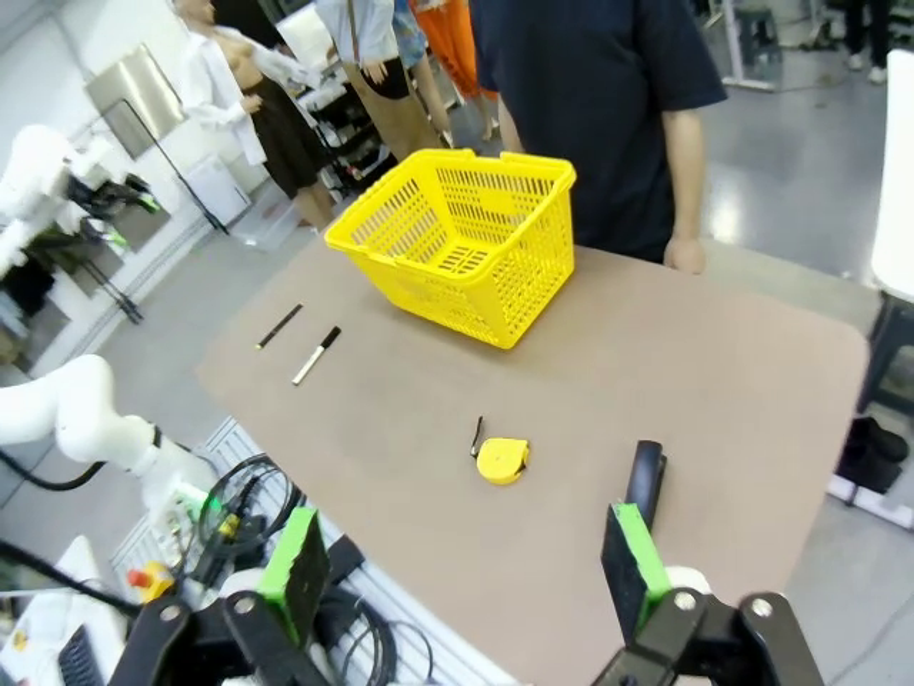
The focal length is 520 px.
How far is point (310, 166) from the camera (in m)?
2.309
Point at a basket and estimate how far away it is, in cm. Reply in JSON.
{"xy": [457, 243], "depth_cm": 97.7}
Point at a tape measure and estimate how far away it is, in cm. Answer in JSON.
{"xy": [500, 458], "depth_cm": 63.6}
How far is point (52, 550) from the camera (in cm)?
238.5
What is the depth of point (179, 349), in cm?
308.2
